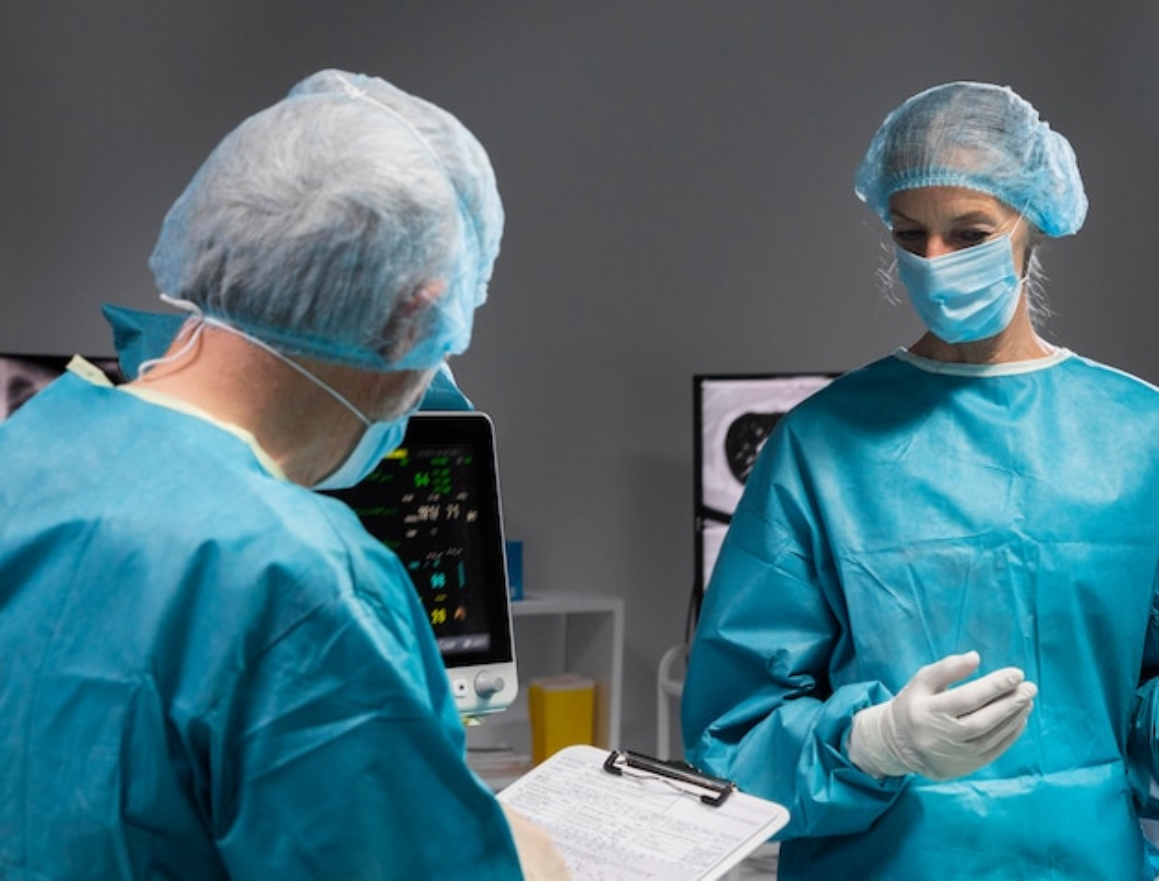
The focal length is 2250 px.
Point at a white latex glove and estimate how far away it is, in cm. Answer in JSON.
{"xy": [943, 722], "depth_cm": 209.4}
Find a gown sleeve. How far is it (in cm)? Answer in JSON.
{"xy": [778, 663], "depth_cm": 231.1}
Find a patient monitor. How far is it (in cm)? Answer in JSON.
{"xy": [448, 545], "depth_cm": 232.3}
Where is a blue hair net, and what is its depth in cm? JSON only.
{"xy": [339, 226], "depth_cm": 160.4}
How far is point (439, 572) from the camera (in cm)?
232.0
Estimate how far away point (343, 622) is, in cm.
153.1
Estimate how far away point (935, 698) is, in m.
2.106
